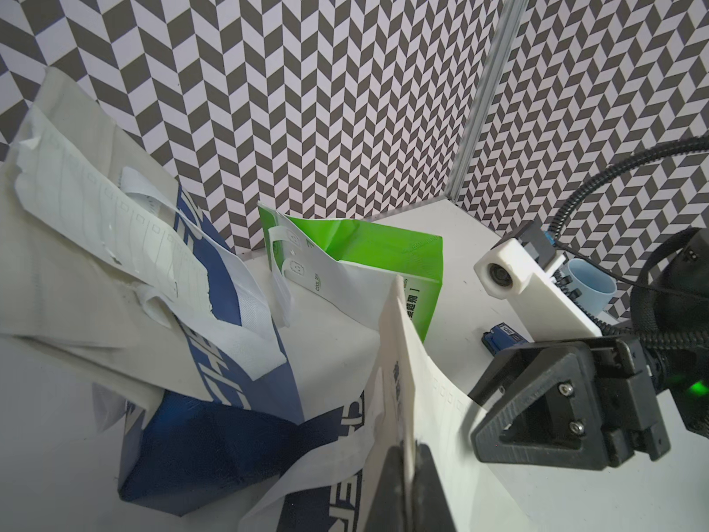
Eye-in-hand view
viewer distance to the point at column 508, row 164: 69 centimetres
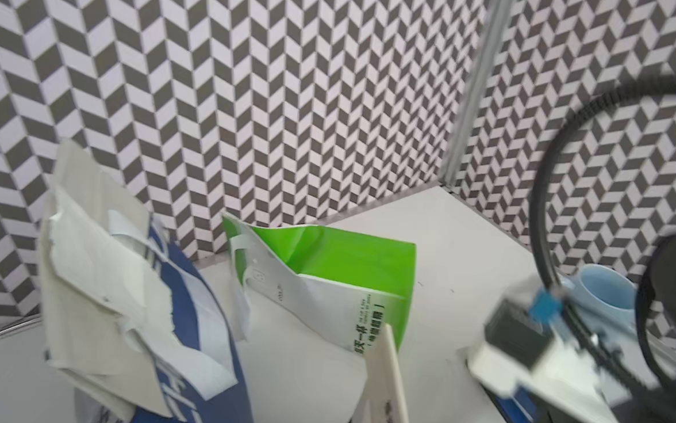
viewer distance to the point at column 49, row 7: 38 centimetres
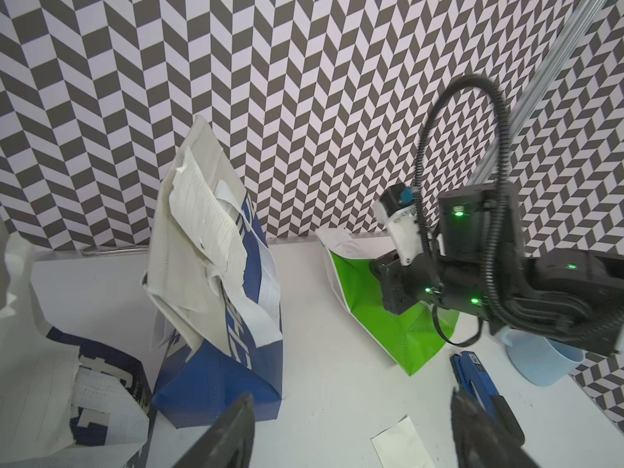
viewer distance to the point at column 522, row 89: 58 centimetres
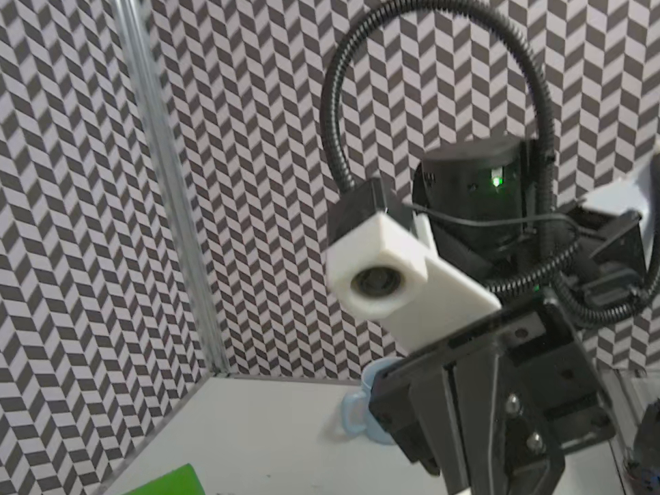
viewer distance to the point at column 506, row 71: 64 centimetres
